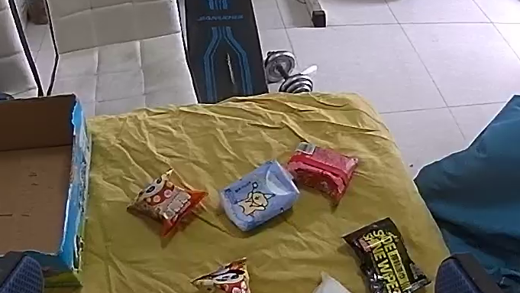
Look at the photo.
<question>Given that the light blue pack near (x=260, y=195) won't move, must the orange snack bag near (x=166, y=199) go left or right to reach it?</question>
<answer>right</answer>
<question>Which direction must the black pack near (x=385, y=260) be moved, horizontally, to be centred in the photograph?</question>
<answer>left</answer>
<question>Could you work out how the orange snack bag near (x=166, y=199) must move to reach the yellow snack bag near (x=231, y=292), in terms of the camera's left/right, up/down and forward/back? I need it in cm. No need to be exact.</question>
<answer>right 9; down 9; back 10</answer>
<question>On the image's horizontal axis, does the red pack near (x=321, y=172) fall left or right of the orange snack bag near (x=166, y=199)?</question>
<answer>right</answer>
